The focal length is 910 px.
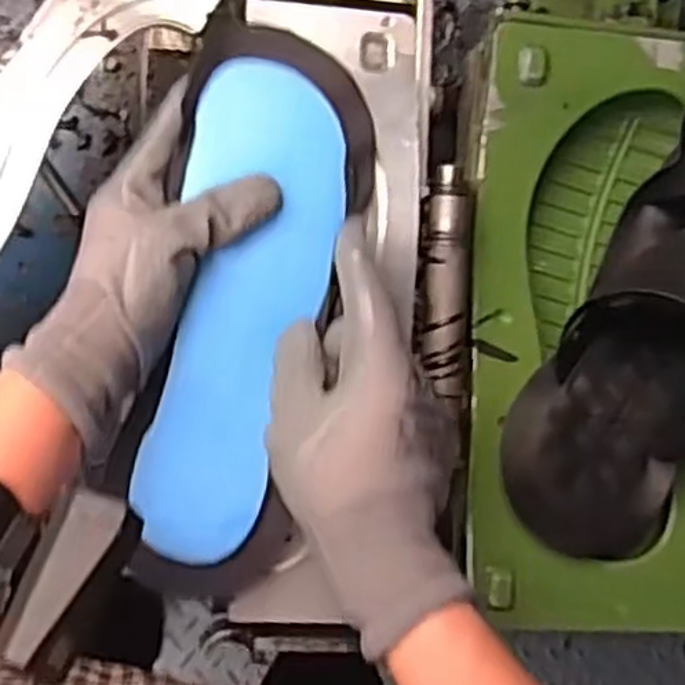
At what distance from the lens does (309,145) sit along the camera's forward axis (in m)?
0.475

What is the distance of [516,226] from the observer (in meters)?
0.541

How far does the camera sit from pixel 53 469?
0.402 m

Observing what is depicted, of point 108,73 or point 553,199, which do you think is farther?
point 108,73

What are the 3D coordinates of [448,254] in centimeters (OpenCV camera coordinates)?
(5.9, -5.0, 50.9)

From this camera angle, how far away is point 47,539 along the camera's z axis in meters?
0.369

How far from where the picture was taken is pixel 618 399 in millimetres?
537

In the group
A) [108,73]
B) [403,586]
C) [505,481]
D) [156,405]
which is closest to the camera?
[403,586]

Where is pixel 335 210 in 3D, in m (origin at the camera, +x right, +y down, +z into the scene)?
(-0.004, -0.070, 0.474)

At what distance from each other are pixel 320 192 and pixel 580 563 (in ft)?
0.839

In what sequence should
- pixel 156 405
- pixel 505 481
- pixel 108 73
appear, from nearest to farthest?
pixel 156 405 → pixel 505 481 → pixel 108 73

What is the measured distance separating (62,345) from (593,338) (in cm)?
29.7

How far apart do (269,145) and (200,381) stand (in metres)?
0.128

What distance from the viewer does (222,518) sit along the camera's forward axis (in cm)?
47.6

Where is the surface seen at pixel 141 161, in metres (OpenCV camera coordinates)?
(-0.105, -0.094, 0.465)

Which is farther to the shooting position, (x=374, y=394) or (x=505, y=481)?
(x=505, y=481)

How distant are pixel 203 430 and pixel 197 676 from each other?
0.372 meters

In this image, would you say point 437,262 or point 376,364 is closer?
point 376,364

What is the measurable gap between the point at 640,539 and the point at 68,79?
1.344 feet

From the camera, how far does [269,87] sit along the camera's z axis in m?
0.474

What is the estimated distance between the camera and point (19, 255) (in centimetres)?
63.2

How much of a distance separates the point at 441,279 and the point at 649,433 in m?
0.151

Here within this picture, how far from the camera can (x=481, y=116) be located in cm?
52.9
